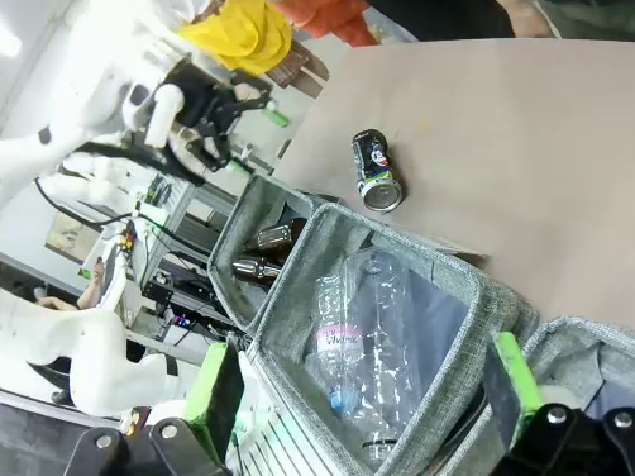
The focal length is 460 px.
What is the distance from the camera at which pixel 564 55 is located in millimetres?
488

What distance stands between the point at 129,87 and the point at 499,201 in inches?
19.75

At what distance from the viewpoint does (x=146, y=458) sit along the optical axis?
0.323 ft

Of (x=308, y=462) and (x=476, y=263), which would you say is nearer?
(x=476, y=263)

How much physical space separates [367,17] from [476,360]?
3.614 feet

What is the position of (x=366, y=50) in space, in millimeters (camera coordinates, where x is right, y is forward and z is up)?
(101, 934, 407)

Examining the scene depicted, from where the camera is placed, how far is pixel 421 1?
3.340 feet

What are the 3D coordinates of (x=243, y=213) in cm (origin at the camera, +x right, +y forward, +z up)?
(-14.4, 88.2, 4.7)

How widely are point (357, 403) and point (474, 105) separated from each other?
0.419m

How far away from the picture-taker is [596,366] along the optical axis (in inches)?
12.30

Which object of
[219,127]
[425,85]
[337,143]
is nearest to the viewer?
[219,127]

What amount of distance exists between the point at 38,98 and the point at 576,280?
5.179 meters

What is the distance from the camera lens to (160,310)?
2331 mm

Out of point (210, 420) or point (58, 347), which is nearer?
point (210, 420)

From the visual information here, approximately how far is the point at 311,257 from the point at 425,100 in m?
0.314

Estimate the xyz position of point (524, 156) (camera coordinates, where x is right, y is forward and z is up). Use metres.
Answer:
(0.236, 0.484, 0.094)

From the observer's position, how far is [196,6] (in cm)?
205.2

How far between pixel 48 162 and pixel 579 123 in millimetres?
728

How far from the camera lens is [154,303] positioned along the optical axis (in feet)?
7.502

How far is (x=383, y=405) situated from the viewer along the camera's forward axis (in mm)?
488

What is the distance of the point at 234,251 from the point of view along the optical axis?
0.894m

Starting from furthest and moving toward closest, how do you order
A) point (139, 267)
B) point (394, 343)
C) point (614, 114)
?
point (139, 267) > point (394, 343) > point (614, 114)

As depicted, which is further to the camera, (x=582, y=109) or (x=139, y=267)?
(x=139, y=267)
